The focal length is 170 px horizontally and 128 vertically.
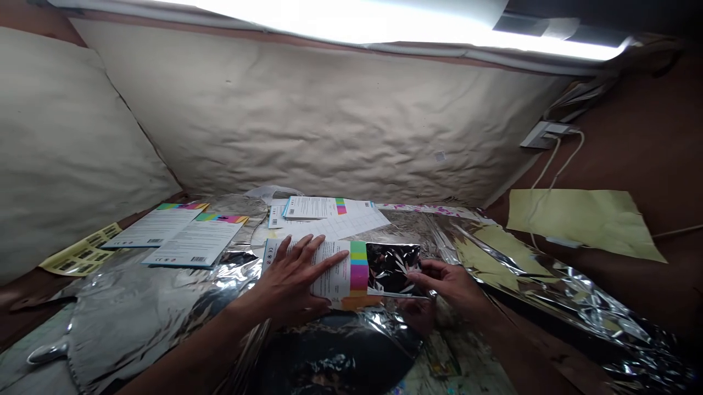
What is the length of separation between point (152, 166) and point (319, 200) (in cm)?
49.7

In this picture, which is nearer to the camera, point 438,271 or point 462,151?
point 438,271

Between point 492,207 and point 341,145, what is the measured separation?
27.84 inches

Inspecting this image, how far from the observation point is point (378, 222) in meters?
0.58

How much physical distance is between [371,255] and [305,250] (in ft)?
0.42

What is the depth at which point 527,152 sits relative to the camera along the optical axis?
1.795 ft

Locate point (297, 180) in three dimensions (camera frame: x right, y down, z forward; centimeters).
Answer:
(-16.1, -8.0, 60.6)

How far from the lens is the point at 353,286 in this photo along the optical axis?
0.40 metres

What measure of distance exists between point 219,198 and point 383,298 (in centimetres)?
65.4

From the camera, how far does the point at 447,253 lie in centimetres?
47.9

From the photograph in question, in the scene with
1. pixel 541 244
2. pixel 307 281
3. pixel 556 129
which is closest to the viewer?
pixel 307 281

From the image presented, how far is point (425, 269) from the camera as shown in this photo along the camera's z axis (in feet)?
1.11

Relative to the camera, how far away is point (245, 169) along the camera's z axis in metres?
0.57

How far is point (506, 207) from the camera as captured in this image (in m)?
0.66

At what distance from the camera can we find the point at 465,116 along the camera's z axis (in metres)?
0.45

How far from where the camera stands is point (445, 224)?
0.61m

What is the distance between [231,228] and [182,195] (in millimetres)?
323

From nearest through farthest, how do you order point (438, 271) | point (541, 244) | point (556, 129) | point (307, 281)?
1. point (307, 281)
2. point (438, 271)
3. point (556, 129)
4. point (541, 244)

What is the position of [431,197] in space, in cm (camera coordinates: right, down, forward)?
(35.9, 0.2, 70.2)

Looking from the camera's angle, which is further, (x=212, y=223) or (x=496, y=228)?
(x=496, y=228)

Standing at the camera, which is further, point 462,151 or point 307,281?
point 462,151

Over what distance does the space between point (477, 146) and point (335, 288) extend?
640mm

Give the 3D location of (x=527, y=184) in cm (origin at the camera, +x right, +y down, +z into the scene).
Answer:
(60.9, -5.4, 56.8)
